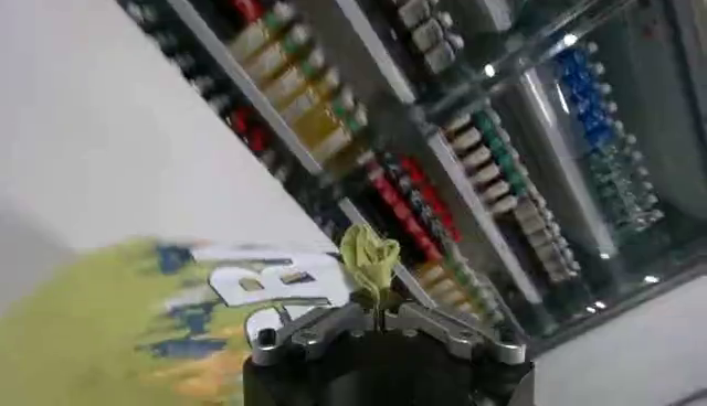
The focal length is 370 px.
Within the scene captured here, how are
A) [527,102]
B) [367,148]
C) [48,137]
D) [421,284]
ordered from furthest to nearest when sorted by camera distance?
1. [421,284]
2. [527,102]
3. [367,148]
4. [48,137]

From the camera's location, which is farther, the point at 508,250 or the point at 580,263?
the point at 580,263

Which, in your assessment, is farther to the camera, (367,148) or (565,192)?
(565,192)

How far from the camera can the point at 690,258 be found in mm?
1451

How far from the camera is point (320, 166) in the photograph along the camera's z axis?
1.14m

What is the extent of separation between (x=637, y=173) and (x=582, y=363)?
1.69 m

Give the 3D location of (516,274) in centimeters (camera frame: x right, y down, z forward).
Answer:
(62.8, 25.8, 141.0)

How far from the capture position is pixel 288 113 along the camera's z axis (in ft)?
3.55

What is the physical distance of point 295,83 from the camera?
3.438 feet

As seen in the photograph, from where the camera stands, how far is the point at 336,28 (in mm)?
1257

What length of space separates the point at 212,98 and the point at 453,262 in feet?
3.25

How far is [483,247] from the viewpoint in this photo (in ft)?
5.73

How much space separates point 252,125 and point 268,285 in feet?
2.78

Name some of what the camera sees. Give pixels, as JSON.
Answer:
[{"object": "tuft", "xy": [370, 256]}]

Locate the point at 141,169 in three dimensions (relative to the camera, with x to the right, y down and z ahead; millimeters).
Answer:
(-207, -37, 354)

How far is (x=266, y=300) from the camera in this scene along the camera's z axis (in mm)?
413

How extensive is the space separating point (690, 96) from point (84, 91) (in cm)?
166.2

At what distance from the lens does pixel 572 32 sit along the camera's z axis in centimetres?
98.5
